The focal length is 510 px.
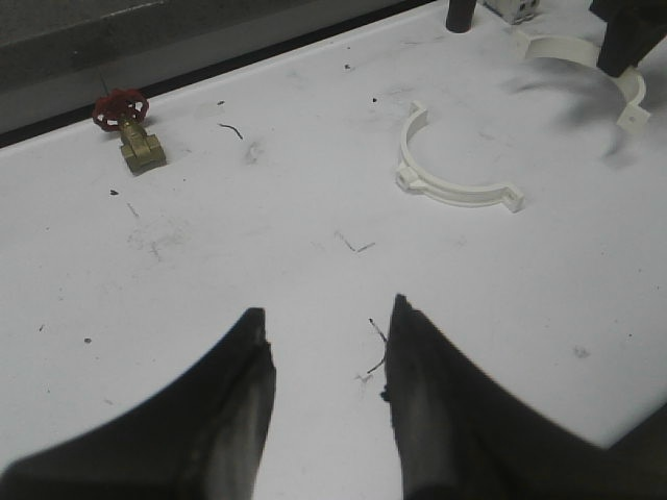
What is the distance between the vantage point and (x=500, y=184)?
427 millimetres

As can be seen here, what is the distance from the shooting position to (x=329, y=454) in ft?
1.047

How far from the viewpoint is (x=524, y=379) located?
1.132ft

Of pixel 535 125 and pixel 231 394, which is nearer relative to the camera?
pixel 231 394

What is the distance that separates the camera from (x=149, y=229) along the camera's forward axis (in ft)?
1.414

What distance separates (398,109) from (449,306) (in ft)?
0.756

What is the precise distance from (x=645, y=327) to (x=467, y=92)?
28.7 cm

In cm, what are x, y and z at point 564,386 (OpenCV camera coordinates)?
(15.2, 10.6, 34.1)

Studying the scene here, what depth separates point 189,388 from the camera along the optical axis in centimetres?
8.3

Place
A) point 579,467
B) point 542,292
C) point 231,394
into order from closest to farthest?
point 579,467 < point 231,394 < point 542,292

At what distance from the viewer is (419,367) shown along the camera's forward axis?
0.324ft

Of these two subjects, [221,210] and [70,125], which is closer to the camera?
[221,210]

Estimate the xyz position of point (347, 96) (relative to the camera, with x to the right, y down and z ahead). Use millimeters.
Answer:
(14, -138, 540)

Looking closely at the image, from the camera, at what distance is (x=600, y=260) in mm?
404

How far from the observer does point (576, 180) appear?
45.8cm

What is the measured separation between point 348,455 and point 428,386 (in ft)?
0.829

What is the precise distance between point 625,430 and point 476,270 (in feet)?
0.463

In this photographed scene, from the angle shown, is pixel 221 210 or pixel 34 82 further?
pixel 34 82

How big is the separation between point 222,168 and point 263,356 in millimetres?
388

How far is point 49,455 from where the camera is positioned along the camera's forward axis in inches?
2.48

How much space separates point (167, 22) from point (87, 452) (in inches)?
19.70

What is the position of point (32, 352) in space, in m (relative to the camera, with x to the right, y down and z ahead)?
(-0.213, 0.089, 0.364)

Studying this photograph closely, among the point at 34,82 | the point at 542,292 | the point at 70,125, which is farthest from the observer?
the point at 70,125
